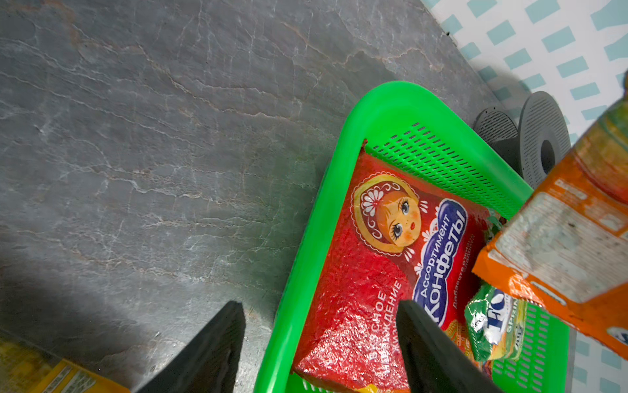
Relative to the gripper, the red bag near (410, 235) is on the right.
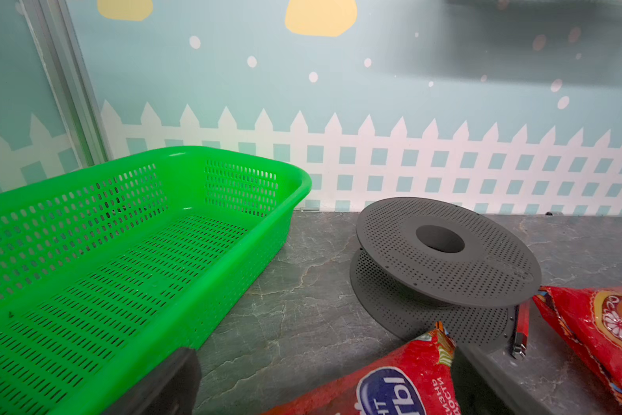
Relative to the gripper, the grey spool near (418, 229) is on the right.
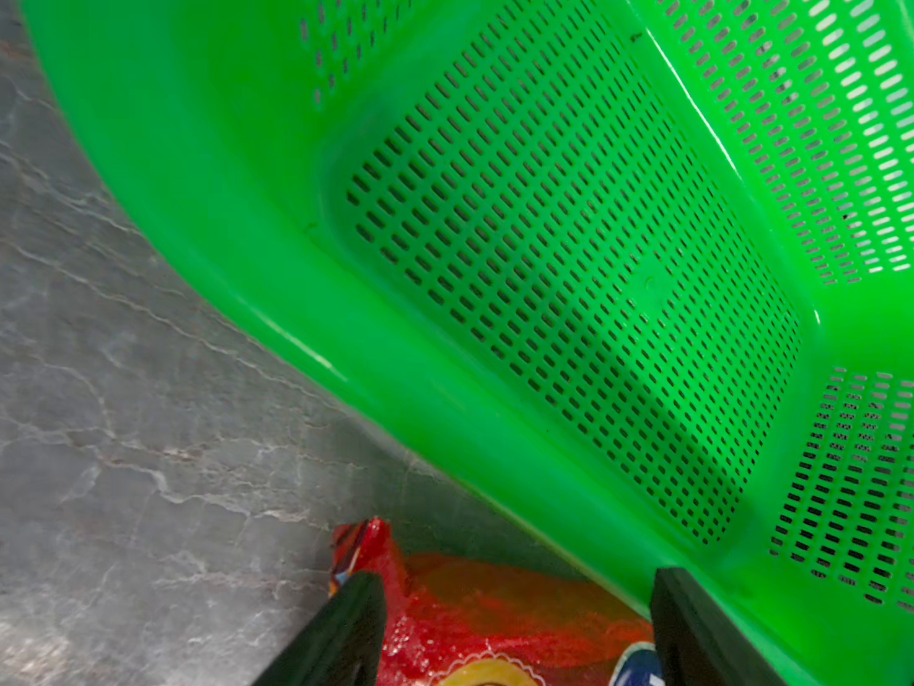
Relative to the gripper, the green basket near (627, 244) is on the right.
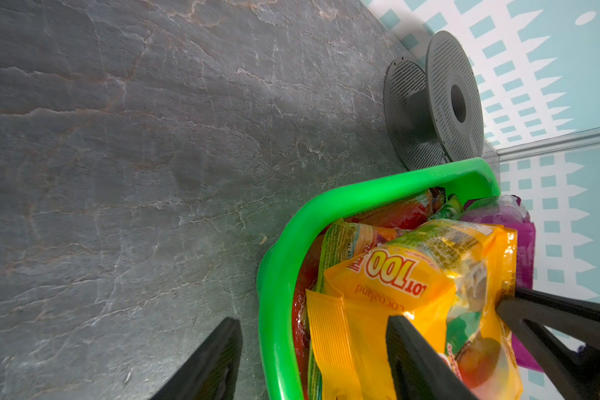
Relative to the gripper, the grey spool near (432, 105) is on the right.
